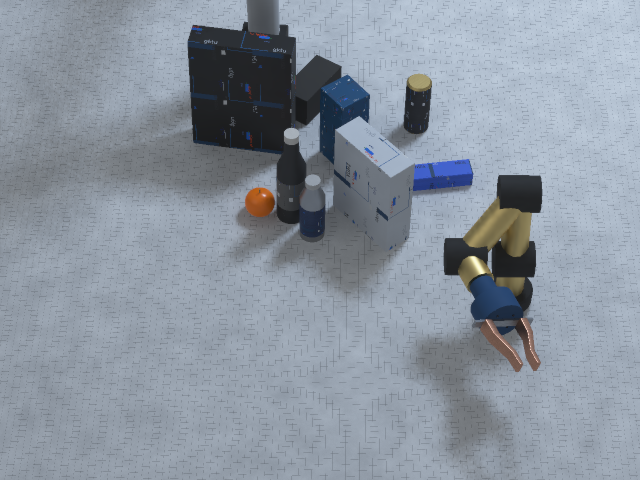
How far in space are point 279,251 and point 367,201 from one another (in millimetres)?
205

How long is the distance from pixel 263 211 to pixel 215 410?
475 mm

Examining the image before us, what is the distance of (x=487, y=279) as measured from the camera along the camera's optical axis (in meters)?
3.138

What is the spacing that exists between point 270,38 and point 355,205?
0.373m

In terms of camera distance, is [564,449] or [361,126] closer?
[564,449]

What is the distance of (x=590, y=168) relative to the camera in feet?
11.758

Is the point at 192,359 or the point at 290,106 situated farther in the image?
the point at 290,106

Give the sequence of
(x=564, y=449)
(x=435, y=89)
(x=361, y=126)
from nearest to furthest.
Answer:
(x=564, y=449), (x=361, y=126), (x=435, y=89)

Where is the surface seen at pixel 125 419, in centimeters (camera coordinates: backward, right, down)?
(-314.9, -35.8, 33.0)

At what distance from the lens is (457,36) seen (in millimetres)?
3847

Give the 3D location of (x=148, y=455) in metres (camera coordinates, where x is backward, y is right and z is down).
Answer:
(-3.098, -0.310, 0.390)

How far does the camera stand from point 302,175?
11.075 ft

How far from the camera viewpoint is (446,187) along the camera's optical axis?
354.1cm

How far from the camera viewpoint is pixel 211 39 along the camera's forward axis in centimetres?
340.4

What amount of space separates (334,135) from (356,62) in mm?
330

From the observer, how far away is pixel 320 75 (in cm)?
365.3

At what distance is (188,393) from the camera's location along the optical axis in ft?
10.465

